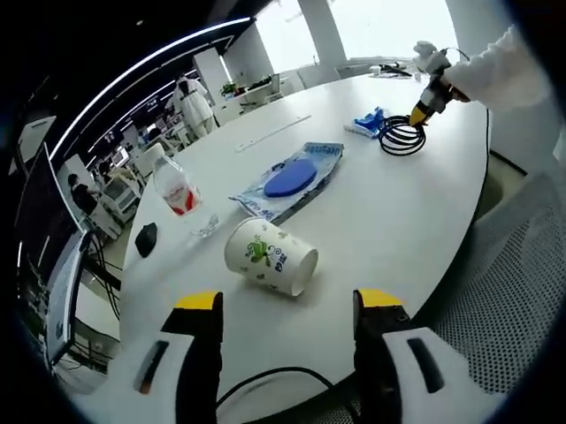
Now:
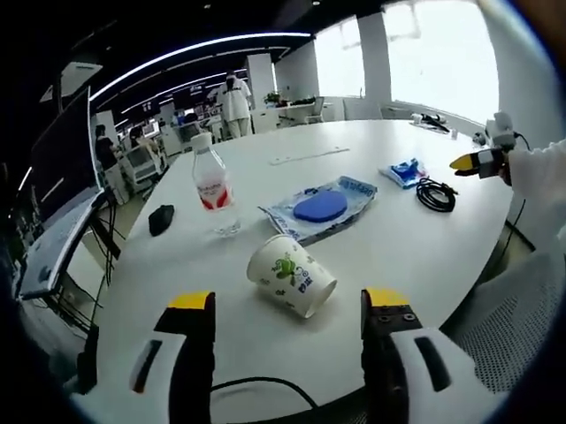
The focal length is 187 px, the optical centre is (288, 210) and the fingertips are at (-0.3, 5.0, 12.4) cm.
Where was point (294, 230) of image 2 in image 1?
[267, 210]
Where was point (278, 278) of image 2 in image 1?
[253, 263]
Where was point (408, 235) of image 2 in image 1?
[385, 184]
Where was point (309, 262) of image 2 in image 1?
[282, 238]
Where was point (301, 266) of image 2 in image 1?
[272, 244]
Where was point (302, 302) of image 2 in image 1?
[284, 281]
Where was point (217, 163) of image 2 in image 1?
[175, 169]
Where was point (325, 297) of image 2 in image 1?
[310, 270]
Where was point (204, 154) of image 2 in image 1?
[162, 164]
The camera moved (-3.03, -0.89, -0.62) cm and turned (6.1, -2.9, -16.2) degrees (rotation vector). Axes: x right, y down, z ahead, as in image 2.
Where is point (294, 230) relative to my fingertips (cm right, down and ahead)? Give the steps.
Match in image 1: (267, 210)
Lens distortion: small
Without the rotation = (267, 210) rotated by (-6.1, 2.9, 16.2) degrees = (274, 225)
Parallax in x = 274 - 294 = -20 px
Pixels from centre = 274 - 288 = -14 px
Depth = (focal length × move right - pixels from centre × move ahead) / parallax = (187 × (-3.03) - (-14) × (-0.62)) / (-20) = (-566.61 - 8.68) / (-20) = -575.29 / (-20) = 28.8 cm
Right of the camera = (x - centre x) × depth / focal length = (294 - 288) × 28.8 / 187 = 0.9 cm
Down from the camera = (y - centre y) × depth / focal length = (230 - 210) × 28.8 / 187 = 3.1 cm
From the fingertips = (right, down, depth) - fingertips = (0.9, 3.1, 28.8) - (-0.3, 5.0, 12.4) = (1.2, -1.9, 16.4) cm
Between the fingers? no
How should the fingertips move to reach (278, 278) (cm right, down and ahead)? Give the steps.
Match in image 1: (253, 263)
Lens distortion: small
Without the rotation = (253, 263) rotated by (-6.1, 2.9, 16.2) degrees = (245, 273)
Parallax in x = 245 - 278 = -33 px
Pixels from centre = 245 - 288 = -43 px
Depth = (focal length × move right - pixels from centre × move ahead) / parallax = (187 × (-3.03) - (-43) × (-0.62)) / (-33) = (-566.61 - 26.66) / (-33) = -593.27 / (-33) = 18.0 cm
Right of the camera ≈ -1.0 cm
Down from the camera ≈ 6.9 cm
From the fingertips = (right, down, depth) - fingertips = (-1.0, 6.9, 18.0) - (-0.3, 5.0, 12.4) = (-0.7, 1.9, 5.6) cm
Between the fingers? no
